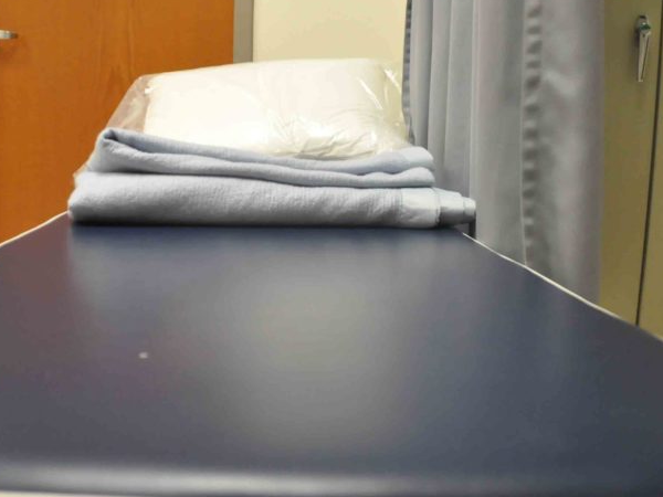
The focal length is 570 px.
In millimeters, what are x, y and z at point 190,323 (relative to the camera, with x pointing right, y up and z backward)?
(-79, -42, -320)

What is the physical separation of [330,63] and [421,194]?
0.49 metres

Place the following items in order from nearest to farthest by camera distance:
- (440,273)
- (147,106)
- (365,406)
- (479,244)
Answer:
(365,406) < (440,273) < (479,244) < (147,106)

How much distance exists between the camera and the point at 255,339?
0.98ft

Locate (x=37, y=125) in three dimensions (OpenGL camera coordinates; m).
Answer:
(-0.79, 0.33, -1.47)

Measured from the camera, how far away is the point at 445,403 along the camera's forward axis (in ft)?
0.76

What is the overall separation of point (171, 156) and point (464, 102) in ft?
1.33

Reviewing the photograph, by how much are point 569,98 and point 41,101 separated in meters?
1.36

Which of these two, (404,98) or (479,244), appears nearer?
(479,244)

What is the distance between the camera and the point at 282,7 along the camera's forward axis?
1336 mm

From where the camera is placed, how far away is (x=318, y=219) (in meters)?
0.68

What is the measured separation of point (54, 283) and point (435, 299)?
26cm

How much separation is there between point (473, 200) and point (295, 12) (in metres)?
0.84

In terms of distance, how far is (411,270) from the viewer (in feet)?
1.57

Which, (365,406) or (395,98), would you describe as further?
(395,98)

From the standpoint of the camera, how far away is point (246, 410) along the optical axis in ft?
0.71

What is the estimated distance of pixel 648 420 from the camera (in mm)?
223

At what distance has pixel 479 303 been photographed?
1.26 feet

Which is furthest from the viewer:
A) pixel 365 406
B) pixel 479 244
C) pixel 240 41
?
pixel 240 41

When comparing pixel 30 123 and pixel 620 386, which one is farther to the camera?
pixel 30 123

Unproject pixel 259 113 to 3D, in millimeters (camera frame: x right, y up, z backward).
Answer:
(-127, 236, -988)

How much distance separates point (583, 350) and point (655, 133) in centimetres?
57

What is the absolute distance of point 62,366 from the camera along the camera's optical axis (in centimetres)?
25
